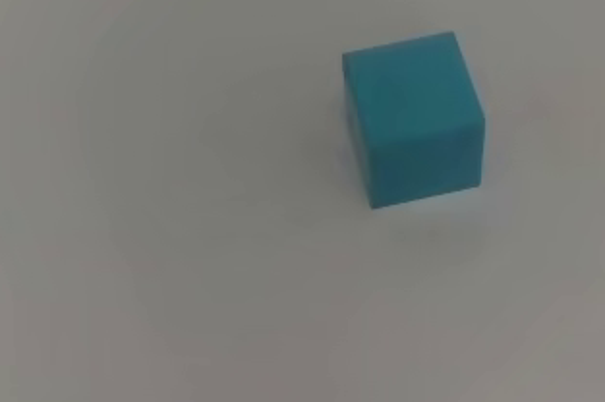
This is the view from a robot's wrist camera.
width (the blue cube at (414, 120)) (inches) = 1.7
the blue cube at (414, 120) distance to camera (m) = 0.383
